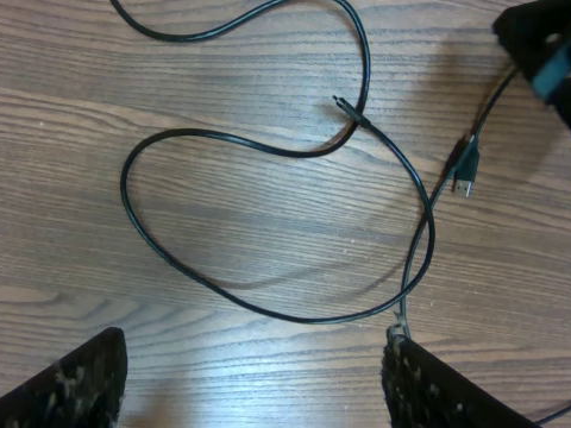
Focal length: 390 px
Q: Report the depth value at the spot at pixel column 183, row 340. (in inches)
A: 13.4in
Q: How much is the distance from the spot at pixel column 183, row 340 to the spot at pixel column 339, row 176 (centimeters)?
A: 19.9cm
